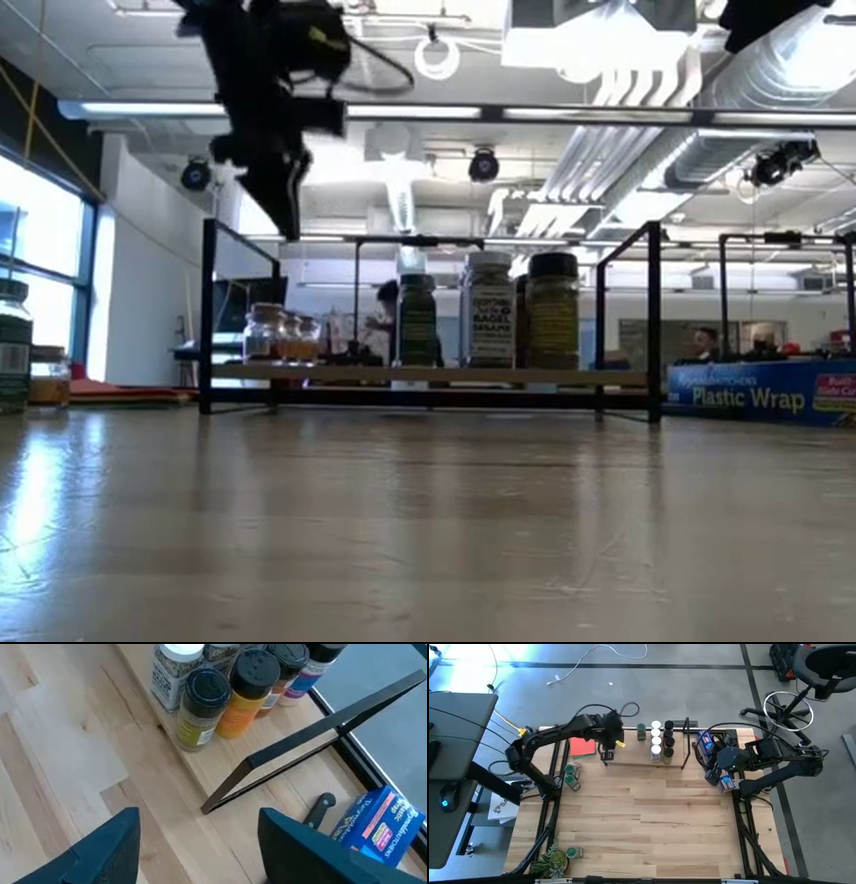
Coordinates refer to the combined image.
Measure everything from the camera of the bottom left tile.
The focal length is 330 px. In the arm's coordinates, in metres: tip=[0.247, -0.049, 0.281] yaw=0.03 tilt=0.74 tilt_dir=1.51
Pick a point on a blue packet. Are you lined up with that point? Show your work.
Blue packet: at (376, 824)
Where the gripper would land, going straight down: (157, 872)
Error right in the image: about 0.249 m
Error up in the image: about 0.052 m
Image right, in the arm's axes = (cos(yaw), sin(yaw)) = (cos(0.03), sin(0.03)) = (1.000, 0.030)
Image up, in the arm's axes = (-sin(yaw), cos(yaw)) = (-0.030, 1.000)
Move = error right * image right + error up * image up = 0.249 * (1.000, 0.030) + 0.052 * (-0.030, 1.000) = (0.247, 0.059) m
Goal = tip + move = (0.247, -0.049) + (0.247, 0.059) = (0.494, 0.010) m
Length of the move = sqrt(0.247^2 + 0.059^2) = 0.254 m
Lined up (within 0.02 m)? 0.254 >= 0.02, so no
